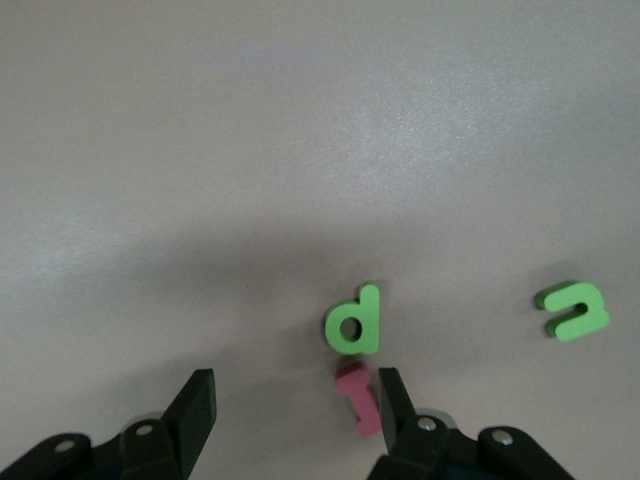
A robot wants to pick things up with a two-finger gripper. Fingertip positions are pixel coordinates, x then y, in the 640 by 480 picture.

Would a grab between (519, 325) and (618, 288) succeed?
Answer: Yes

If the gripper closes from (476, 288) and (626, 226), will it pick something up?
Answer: No

